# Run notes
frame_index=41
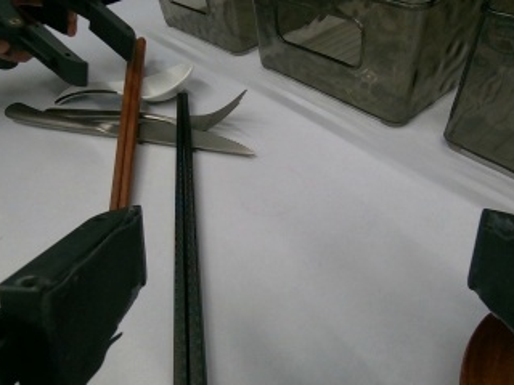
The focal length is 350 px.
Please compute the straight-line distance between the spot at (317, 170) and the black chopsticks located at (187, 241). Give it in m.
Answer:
about 0.087 m
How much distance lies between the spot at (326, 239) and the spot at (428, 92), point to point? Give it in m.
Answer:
about 0.128 m
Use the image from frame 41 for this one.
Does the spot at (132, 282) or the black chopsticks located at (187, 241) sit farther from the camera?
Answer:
the black chopsticks located at (187, 241)
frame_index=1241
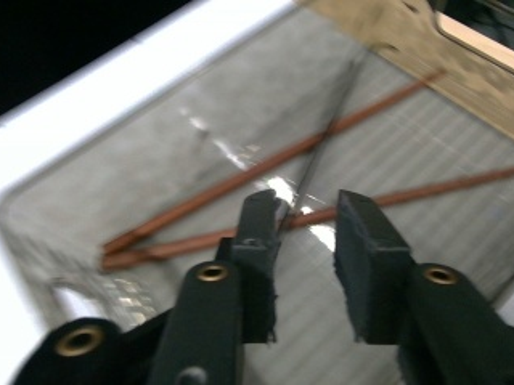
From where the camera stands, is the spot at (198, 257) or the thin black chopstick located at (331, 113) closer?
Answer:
the spot at (198, 257)
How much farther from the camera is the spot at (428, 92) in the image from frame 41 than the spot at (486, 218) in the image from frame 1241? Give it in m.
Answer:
0.035 m
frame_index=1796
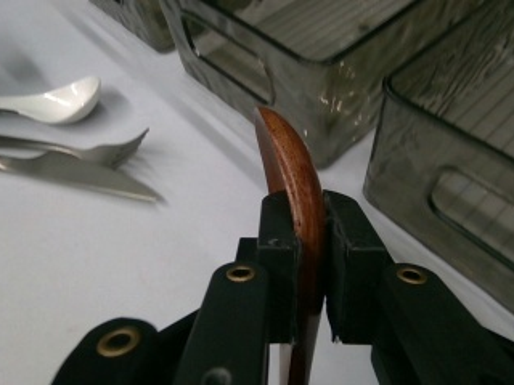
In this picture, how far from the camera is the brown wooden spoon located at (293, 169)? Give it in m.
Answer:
about 0.088 m
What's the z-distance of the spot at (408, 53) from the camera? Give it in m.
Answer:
about 0.185 m
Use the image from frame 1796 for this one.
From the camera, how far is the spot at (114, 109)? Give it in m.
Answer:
about 0.267 m
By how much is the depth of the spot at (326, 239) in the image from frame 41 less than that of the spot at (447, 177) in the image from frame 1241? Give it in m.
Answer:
0.028 m
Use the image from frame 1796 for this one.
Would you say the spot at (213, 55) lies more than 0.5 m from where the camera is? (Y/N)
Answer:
N
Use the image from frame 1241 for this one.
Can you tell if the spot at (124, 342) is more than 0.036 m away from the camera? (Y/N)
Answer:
Y
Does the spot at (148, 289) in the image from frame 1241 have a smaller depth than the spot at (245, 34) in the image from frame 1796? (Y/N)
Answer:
N
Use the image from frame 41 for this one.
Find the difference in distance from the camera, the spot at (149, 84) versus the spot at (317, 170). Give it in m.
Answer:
about 0.082 m
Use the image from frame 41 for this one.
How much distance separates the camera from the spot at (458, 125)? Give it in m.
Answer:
about 0.195 m
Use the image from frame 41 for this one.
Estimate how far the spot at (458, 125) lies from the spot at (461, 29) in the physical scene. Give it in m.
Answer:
about 0.065 m
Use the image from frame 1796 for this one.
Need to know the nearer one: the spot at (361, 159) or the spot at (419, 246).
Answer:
the spot at (419, 246)
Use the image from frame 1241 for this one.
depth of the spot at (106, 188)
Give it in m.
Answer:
about 0.181 m
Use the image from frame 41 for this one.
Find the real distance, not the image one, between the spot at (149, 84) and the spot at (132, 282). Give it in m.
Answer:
about 0.246 m
